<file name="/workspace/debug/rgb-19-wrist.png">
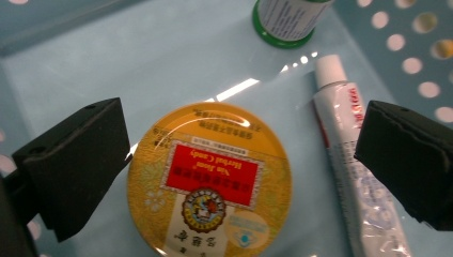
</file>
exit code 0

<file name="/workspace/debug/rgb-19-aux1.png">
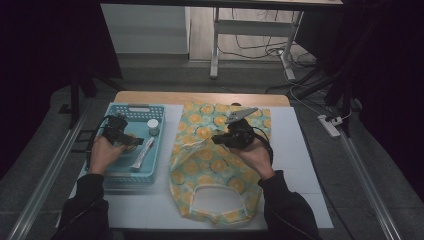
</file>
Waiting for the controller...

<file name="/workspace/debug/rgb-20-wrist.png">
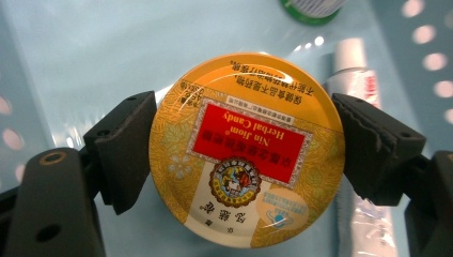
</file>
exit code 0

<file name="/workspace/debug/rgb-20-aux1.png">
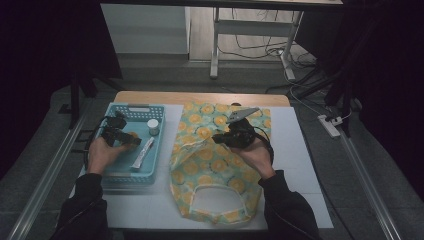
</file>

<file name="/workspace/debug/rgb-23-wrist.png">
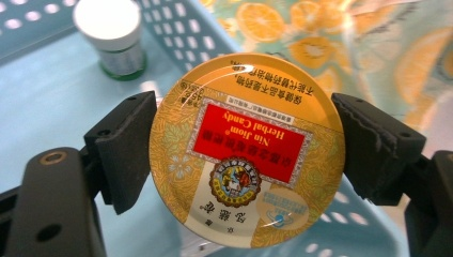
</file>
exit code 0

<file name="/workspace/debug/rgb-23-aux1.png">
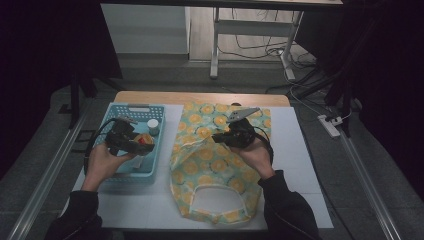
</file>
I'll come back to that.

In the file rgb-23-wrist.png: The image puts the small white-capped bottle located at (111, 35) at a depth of 15 centimeters.
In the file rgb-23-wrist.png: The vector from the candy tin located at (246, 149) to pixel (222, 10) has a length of 20 centimeters.
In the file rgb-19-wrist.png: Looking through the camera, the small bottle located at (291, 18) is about 12 centimeters away.
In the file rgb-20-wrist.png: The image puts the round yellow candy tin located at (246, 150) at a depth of 7 centimeters.
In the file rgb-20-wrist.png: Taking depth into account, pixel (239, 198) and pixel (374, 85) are 9 centimeters apart.
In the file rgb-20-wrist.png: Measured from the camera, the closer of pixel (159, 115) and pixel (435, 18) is pixel (159, 115).
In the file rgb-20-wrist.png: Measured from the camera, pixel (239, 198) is 7 centimeters away.
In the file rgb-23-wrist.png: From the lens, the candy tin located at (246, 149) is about 7 centimeters away.
